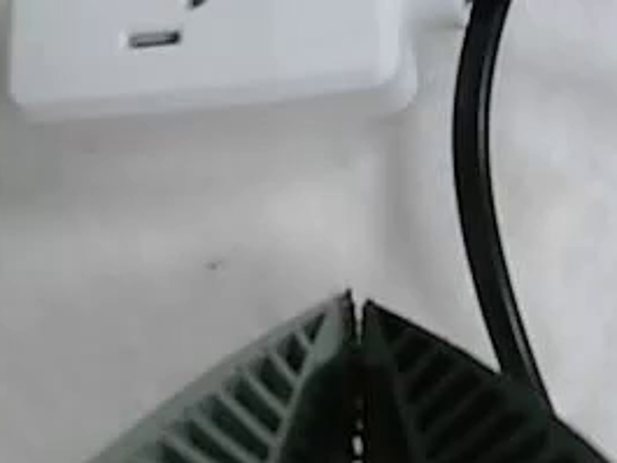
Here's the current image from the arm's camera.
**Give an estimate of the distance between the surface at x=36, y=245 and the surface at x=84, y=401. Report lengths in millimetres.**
roughly 27mm

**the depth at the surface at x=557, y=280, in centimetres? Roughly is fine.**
16cm from the camera.

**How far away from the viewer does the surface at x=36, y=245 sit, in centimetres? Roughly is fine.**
Maybe 18cm.

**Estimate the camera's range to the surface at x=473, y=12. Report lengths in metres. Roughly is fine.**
0.16m from the camera.

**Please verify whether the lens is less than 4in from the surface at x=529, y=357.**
nope

